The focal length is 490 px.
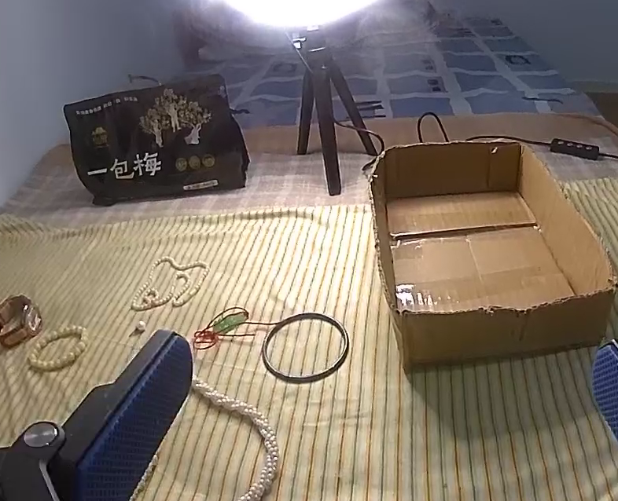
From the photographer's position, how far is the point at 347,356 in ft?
1.23

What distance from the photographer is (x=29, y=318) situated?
1.436 feet

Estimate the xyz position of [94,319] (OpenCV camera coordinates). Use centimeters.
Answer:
(-21.6, 7.3, 45.0)

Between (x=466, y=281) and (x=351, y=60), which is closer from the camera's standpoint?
(x=466, y=281)

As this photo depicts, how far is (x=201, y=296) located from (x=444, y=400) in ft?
0.81

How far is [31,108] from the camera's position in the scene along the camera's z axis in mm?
751

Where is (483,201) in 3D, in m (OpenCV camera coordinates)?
(0.195, -0.053, 0.513)

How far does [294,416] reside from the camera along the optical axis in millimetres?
339

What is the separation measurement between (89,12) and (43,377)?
0.82 metres

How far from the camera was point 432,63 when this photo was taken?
1083 mm

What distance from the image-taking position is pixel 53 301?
47.9 centimetres

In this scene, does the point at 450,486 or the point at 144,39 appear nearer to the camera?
the point at 450,486

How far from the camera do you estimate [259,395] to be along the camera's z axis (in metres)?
0.36

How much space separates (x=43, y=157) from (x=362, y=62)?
0.78 m

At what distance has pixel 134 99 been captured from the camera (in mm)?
577

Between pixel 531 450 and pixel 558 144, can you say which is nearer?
pixel 531 450

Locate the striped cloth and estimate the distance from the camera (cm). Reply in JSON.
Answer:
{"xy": [464, 473], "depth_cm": 27.5}

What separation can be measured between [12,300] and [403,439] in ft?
1.38
